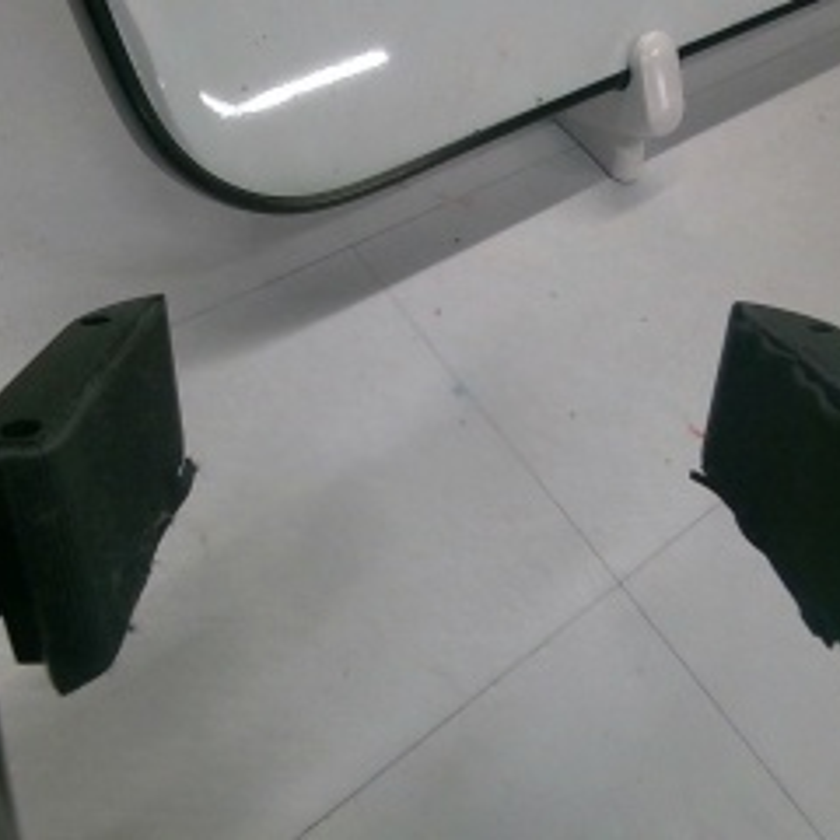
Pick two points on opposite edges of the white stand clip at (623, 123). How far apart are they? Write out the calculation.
Actual size ~ 2.8 cm
Edge pixels: (593, 154), (677, 70)
Size in pixels = sqrt((677 - 593)**2 + (154 - 70)**2) = 119 px
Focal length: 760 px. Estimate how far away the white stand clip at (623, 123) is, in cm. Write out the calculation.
Distance from the camera = focal length * actual size / size in pixels = 760 * 2.8 / 119 = 17.9 cm
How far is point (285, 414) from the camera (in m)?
0.151
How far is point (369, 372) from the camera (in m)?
0.159
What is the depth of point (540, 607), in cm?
14.2
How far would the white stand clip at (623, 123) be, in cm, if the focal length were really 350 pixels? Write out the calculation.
Distance from the camera = focal length * actual size / size in pixels = 350 * 2.8 / 119 = 8.2 cm
